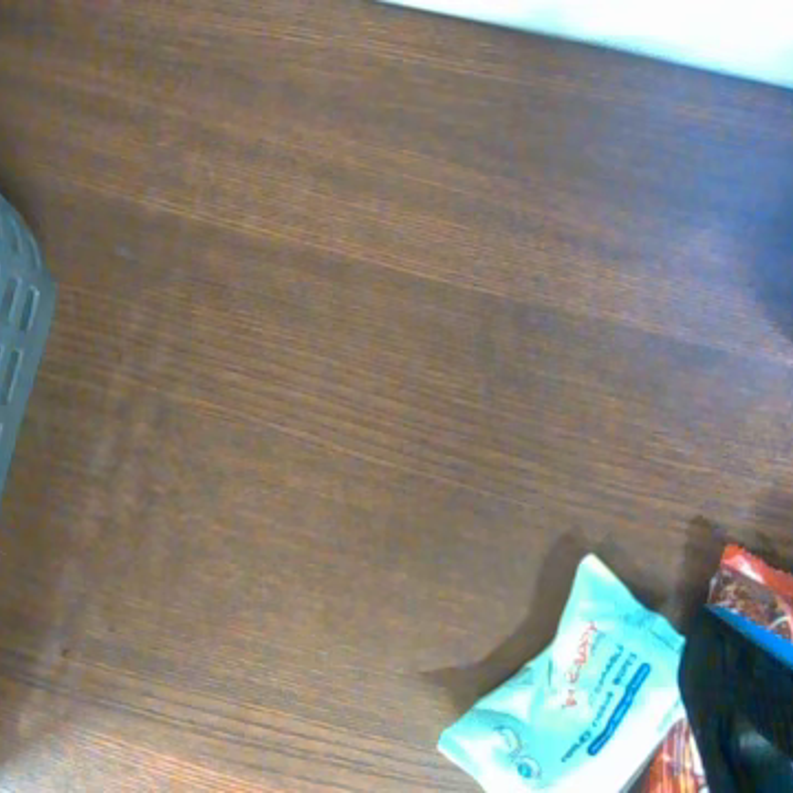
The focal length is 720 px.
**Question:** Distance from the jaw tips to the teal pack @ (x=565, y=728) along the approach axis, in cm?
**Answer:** 16.7

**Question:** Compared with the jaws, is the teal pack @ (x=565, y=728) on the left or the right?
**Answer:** right

